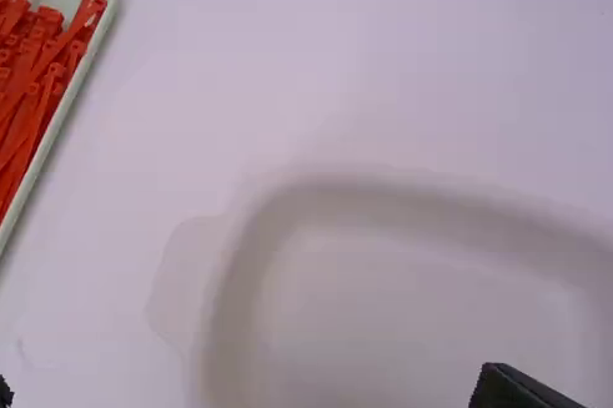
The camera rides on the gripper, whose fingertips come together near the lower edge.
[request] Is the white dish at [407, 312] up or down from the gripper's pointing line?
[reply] down
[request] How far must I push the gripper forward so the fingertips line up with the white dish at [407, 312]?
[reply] roughly 12.5 centimeters
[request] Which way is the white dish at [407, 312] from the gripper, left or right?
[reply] right
